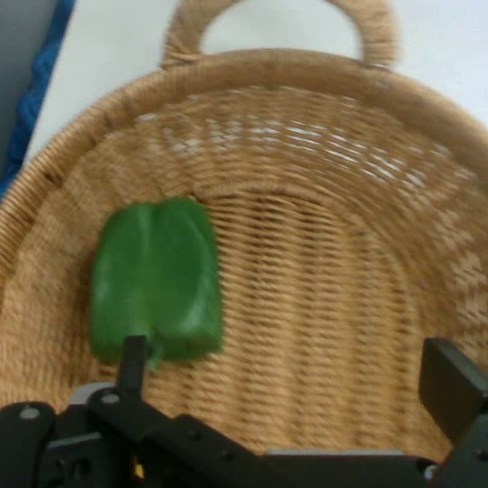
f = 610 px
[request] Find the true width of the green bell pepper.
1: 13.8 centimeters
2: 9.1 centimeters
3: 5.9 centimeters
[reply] 3
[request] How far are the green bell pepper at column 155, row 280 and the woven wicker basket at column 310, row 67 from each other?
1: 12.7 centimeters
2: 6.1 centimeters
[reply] 1
